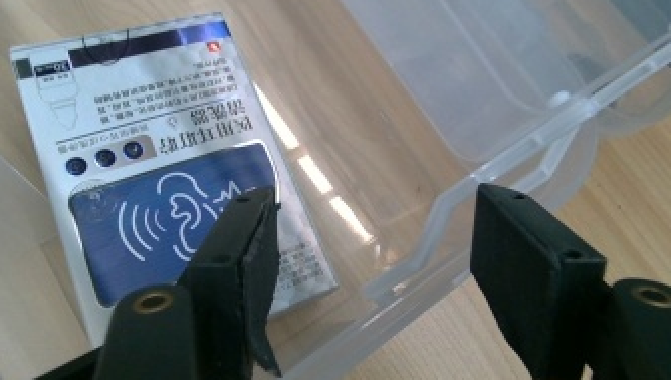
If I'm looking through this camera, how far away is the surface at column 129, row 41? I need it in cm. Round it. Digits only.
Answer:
18
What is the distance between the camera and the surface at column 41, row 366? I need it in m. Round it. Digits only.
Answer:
0.17
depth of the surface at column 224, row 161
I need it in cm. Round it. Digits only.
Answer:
18
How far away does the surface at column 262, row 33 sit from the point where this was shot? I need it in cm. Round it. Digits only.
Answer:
25
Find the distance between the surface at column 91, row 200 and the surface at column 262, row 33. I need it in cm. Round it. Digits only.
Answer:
14
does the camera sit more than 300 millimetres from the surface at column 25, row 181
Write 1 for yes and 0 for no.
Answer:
0
